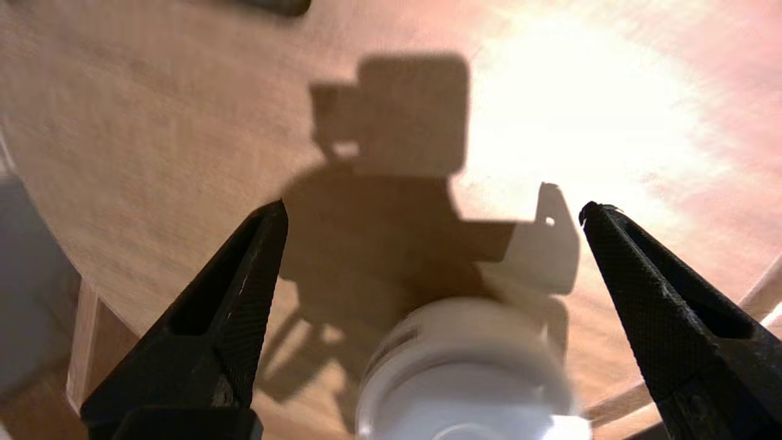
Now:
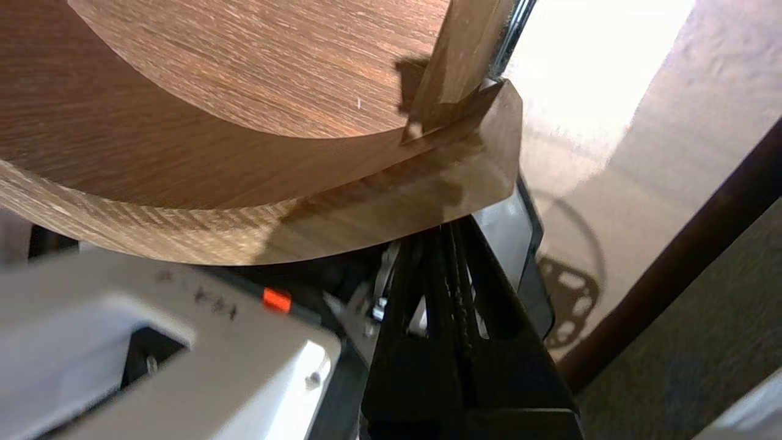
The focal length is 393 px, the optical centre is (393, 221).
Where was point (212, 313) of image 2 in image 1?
out of view
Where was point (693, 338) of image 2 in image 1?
out of view
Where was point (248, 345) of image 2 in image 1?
out of view
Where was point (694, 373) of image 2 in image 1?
out of view
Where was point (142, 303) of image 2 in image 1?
out of view
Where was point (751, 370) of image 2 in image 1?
out of view
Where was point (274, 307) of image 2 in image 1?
out of view
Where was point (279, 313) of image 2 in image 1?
out of view
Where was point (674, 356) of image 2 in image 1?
out of view
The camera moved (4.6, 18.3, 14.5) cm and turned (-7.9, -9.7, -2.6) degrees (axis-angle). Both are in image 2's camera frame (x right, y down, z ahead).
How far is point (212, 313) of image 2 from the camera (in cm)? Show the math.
Match in image 1: out of view, so can't triangulate
Depth by eye ≈ 25.9 cm
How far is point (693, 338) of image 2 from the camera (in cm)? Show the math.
Match in image 1: out of view, so can't triangulate
Depth by eye ≈ 56.1 cm
